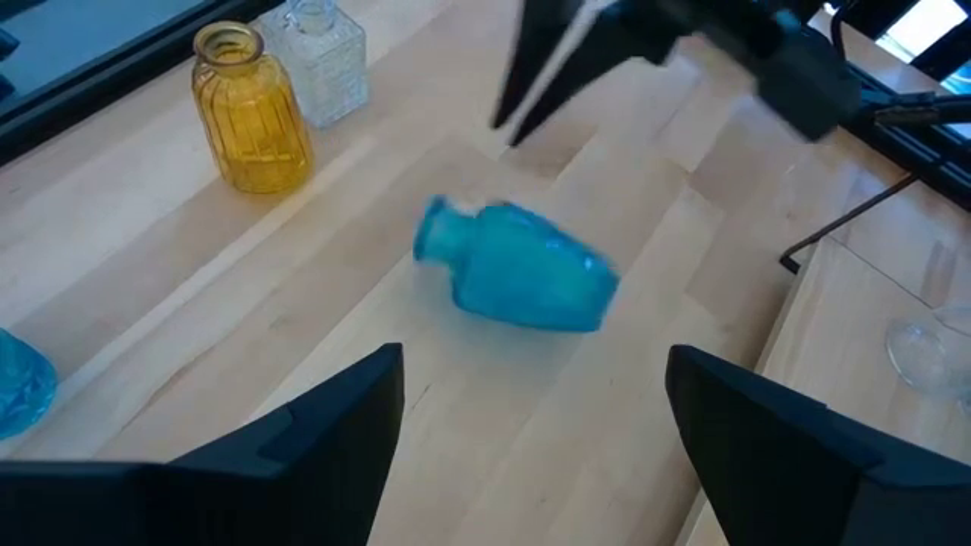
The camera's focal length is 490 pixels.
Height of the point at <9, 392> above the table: 3.7 cm
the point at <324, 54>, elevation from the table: 6.8 cm
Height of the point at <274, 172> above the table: 2.5 cm
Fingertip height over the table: 22.8 cm
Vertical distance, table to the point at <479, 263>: 7.6 cm
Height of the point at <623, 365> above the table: 0.0 cm
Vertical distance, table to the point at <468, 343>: 0.0 cm
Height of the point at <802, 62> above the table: 24.3 cm
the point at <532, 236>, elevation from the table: 9.1 cm
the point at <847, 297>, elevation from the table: 4.6 cm
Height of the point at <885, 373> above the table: 4.6 cm
